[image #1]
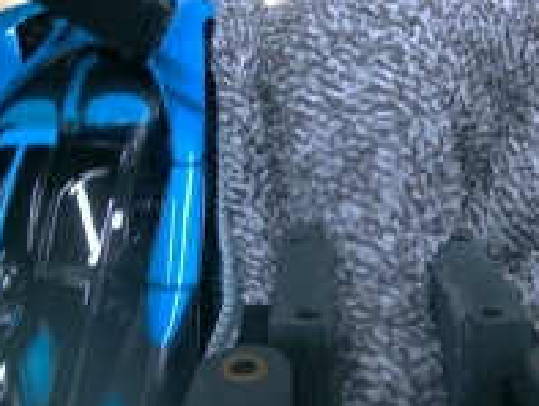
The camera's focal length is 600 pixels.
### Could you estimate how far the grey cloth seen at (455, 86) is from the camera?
92 mm.

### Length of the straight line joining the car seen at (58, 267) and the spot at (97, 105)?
41 mm.

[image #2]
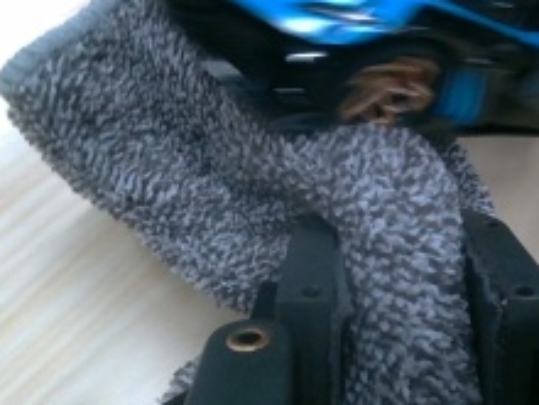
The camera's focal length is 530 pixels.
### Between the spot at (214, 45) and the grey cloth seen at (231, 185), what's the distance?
25 mm.

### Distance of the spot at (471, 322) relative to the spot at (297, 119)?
44 mm.

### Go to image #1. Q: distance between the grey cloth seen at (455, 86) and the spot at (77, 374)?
75 mm.

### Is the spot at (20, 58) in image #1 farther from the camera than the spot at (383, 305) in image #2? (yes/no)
Yes.

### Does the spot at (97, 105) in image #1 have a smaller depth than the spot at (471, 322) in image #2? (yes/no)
No.

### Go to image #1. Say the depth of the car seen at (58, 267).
101 mm.

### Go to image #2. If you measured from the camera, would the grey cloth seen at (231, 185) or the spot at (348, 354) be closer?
The spot at (348, 354).

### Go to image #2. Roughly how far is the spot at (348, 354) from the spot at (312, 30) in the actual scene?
51 mm.

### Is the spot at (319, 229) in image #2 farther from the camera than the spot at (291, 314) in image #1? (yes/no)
Yes.

